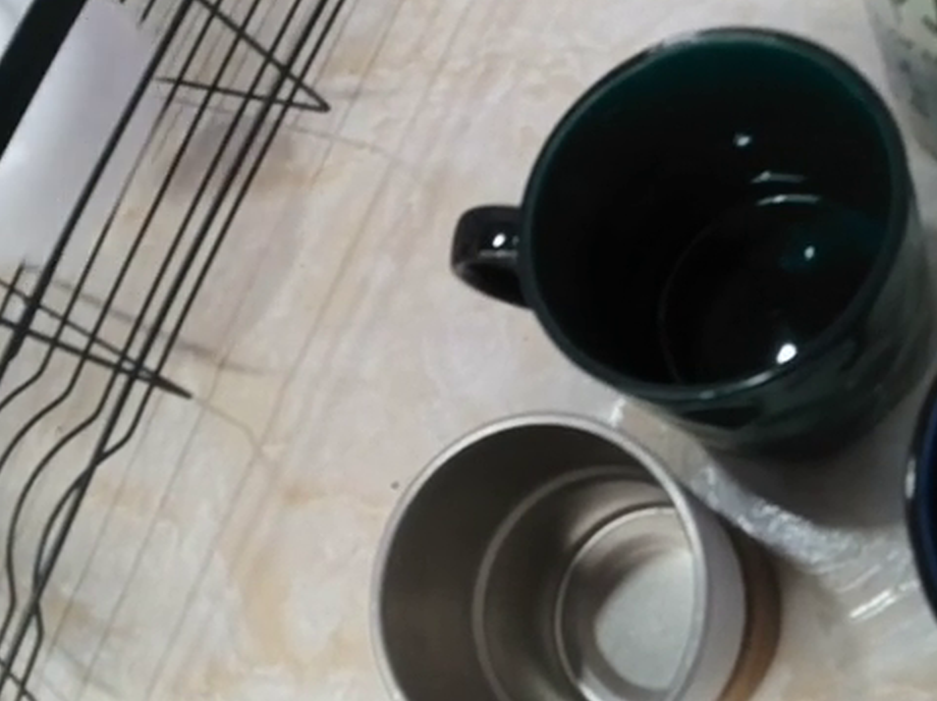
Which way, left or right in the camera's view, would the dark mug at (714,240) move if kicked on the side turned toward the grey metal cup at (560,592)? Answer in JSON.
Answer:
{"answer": "right"}
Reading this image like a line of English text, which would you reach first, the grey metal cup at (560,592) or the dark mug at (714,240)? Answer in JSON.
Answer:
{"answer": "the grey metal cup"}
